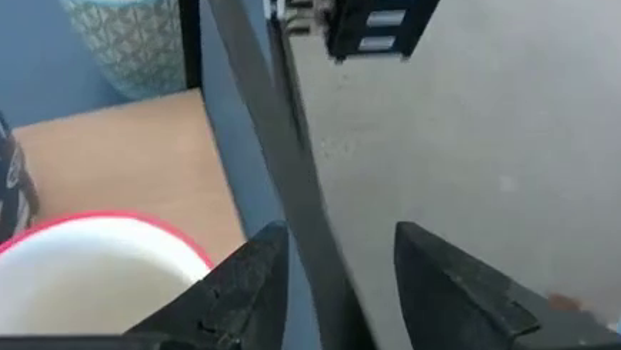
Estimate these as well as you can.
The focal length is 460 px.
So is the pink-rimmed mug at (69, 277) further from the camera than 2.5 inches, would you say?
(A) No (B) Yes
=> B
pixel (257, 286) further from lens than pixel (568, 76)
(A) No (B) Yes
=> A
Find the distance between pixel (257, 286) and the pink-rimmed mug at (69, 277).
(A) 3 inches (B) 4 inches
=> B
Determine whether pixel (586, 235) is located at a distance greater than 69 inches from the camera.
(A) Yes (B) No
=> B
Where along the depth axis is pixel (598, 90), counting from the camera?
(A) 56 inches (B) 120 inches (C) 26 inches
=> A
